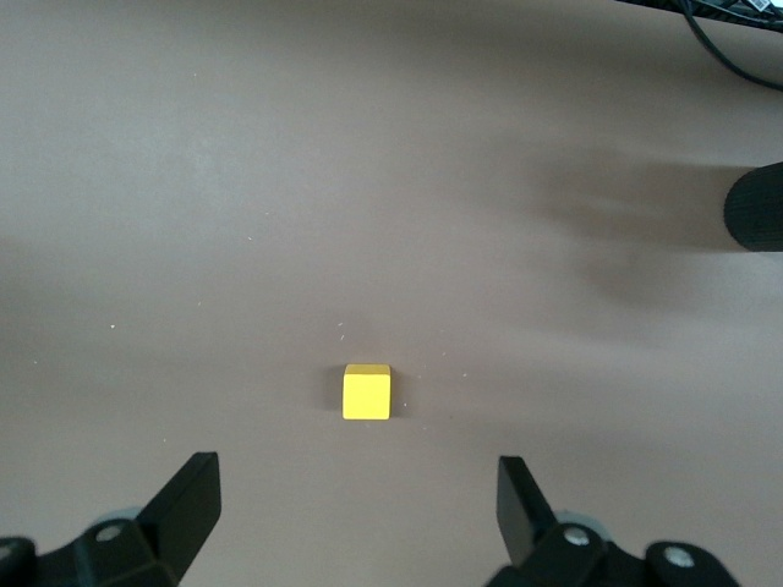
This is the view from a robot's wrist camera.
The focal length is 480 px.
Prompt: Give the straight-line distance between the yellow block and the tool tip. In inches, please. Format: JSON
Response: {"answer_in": 13.3}

